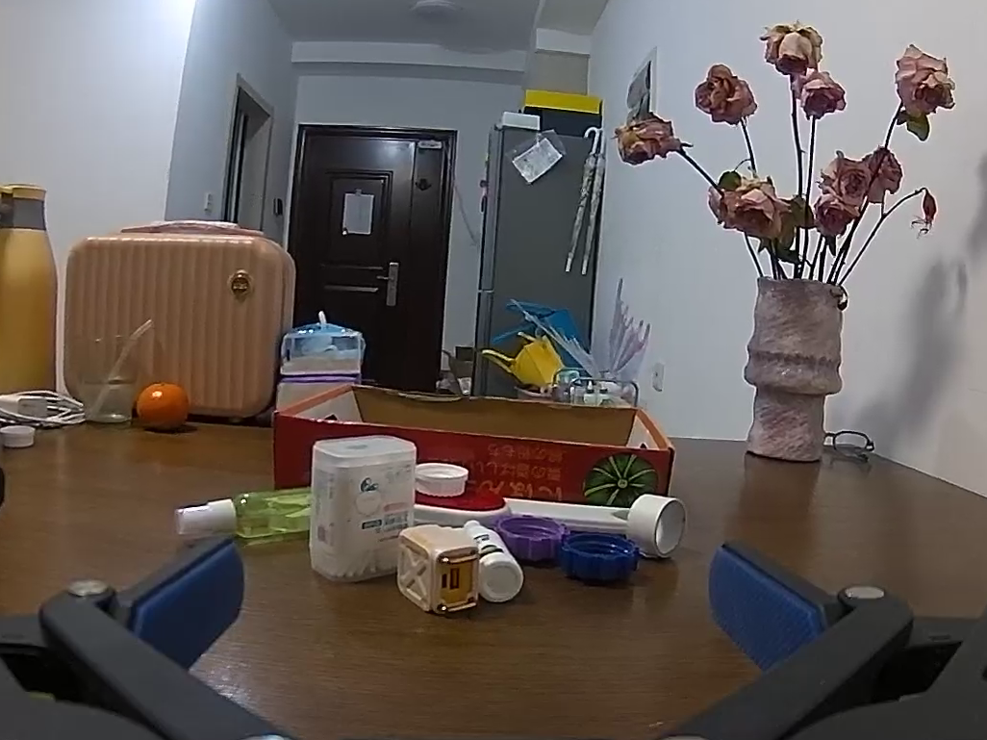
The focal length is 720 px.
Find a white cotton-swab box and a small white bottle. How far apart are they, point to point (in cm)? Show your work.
White cotton-swab box: pixel (362, 507), depth ~ 41.7 cm
Small white bottle: pixel (496, 562), depth ~ 40.1 cm
Gap in the image plane ~ 8.5 cm
Depth gap = 41.7 - 40.1 = 1.6 cm
Straight-line distance = sqrt(gap in the image plane**2 + depth gap**2) = sqrt(8.5**2 + 1.6**2) = 8.6 cm
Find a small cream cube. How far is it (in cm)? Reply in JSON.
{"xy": [439, 570], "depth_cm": 37.9}
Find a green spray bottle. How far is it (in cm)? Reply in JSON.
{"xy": [251, 514], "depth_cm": 46.7}
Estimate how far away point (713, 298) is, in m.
1.776
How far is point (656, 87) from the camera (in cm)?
237.0
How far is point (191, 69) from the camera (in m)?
2.873
